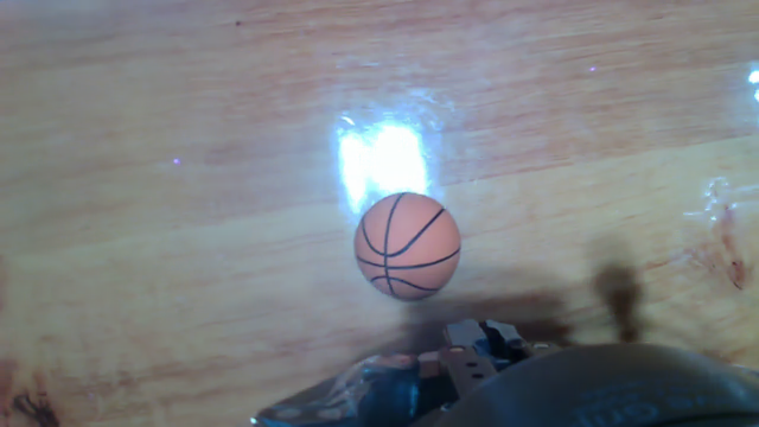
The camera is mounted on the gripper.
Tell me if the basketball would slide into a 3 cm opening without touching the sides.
No.
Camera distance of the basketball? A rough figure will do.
28 cm.
